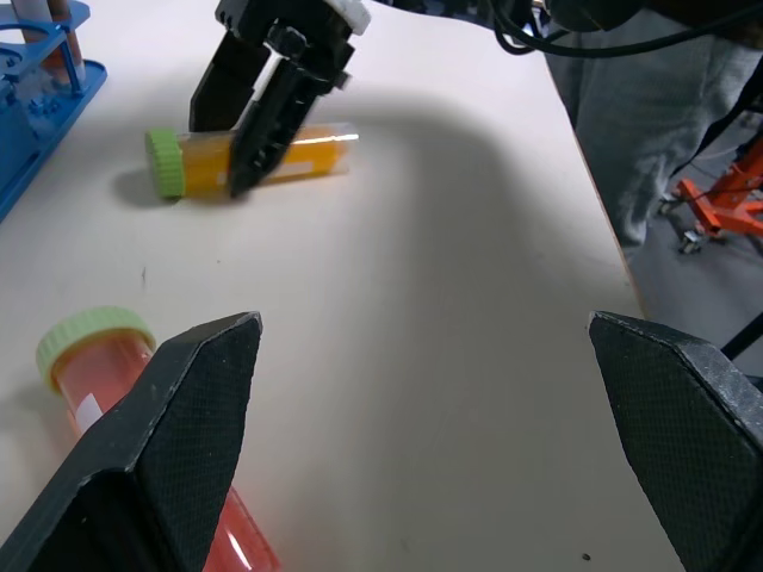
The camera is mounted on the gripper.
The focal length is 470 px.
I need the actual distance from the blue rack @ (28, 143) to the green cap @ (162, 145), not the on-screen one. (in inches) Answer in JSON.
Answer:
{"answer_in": 2.9}
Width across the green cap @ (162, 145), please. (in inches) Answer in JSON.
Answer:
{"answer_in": 0.6}
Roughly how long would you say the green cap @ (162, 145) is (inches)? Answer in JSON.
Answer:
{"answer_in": 1.3}
